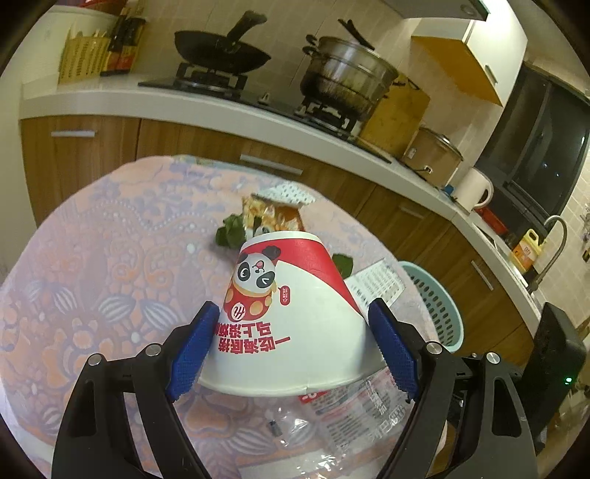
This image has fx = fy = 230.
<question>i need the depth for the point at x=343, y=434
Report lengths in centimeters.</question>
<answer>Depth: 14.4 cm.</answer>
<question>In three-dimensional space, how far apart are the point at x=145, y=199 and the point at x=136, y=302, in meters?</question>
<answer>Best guess: 0.151 m.</answer>
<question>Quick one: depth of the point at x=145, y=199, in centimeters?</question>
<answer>Looks like 24.3 cm.</answer>
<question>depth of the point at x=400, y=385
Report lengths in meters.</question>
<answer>Roughly 0.068 m.</answer>
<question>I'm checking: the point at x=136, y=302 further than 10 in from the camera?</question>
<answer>no</answer>
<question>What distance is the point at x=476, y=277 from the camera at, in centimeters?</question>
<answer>Somewhere near 62.7 cm.</answer>
